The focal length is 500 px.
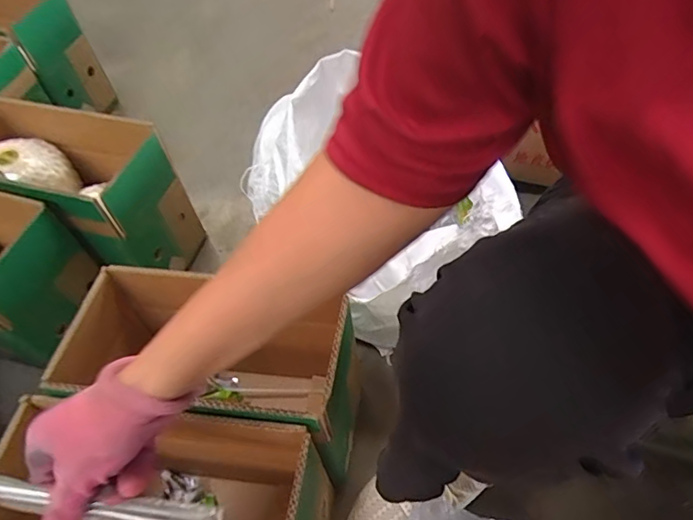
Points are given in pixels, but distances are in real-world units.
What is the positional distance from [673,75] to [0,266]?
0.629 metres

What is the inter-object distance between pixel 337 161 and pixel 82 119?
1.792ft

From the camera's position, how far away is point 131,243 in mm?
696

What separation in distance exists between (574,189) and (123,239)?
0.584 meters

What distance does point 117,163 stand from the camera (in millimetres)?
769

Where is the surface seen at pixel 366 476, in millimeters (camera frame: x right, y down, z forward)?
(26, 270, 610)

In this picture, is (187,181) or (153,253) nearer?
(153,253)

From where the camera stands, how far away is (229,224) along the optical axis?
2.853 ft

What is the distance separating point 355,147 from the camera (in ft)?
1.020

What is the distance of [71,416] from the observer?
0.332 meters

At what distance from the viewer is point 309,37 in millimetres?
1159

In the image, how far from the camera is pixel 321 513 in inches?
20.48

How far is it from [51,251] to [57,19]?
49.8cm

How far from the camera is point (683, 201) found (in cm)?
21.7

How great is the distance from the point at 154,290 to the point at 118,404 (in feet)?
1.005

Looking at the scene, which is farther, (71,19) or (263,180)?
(71,19)

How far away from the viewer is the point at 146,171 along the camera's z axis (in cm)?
67.3

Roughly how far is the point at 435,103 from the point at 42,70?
0.865 metres

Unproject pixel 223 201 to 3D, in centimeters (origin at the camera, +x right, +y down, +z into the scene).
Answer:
(-21.4, -10.2, 90.8)

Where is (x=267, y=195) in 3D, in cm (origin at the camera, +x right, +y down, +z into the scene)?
(-11.1, -9.0, 73.0)

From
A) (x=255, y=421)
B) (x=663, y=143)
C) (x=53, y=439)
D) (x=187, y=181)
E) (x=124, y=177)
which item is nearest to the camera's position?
(x=663, y=143)

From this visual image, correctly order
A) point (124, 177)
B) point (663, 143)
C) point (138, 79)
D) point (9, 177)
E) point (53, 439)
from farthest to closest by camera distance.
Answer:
point (138, 79) → point (9, 177) → point (124, 177) → point (53, 439) → point (663, 143)

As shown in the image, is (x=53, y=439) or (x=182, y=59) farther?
(x=182, y=59)
